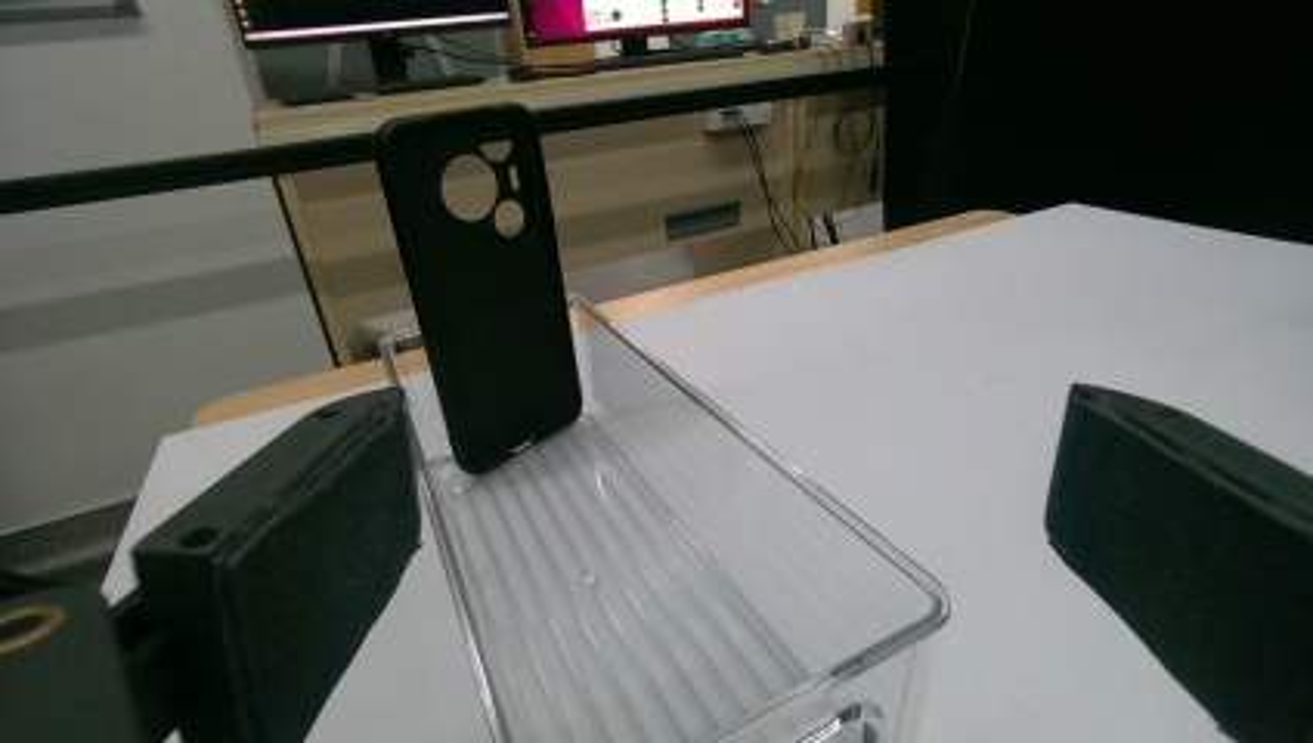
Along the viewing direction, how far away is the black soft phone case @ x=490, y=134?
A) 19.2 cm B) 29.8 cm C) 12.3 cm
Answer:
B
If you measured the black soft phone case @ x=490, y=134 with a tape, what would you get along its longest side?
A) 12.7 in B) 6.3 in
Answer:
B
